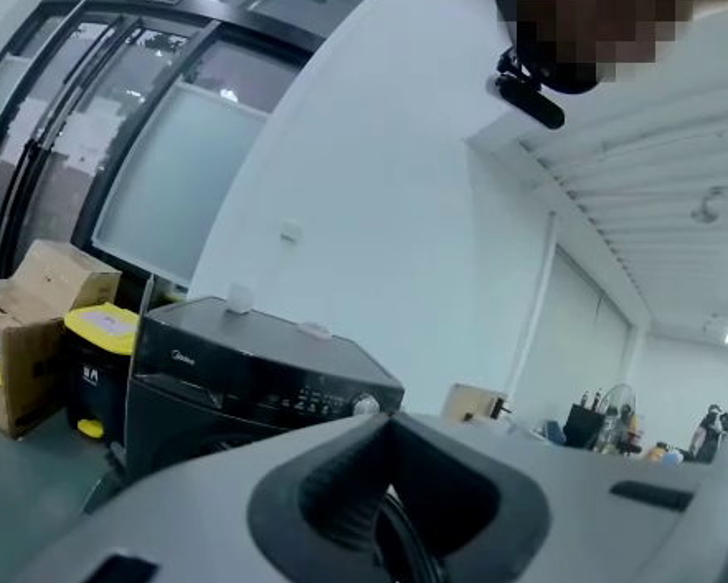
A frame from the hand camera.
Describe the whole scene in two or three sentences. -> A dark front-loading appliance stands against a white wall, with a yellow-lidded bin and cardboard boxes to its left, near dark-framed glass panels. On the right, the room stretches back under a white ribbed ceiling, with a fan and assorted items in the background. A grey and black device fills the bottom of the picture, and a blurred-out patch covers part of the top edge.
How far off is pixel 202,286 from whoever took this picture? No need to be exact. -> About 1.1 meters.
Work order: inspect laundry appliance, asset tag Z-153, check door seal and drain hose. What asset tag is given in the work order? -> Z-153
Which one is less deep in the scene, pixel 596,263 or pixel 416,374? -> Pixel 416,374.
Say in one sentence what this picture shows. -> A wide-angle view of a white-walled room with a dark Midea washing machine, a bin and cardboard boxes beyond the grey body of the device in the foreground.
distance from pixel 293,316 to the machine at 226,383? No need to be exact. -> About 0.8 meters.
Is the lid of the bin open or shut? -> Shut
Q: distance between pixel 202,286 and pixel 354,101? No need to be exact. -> About 1.3 meters.
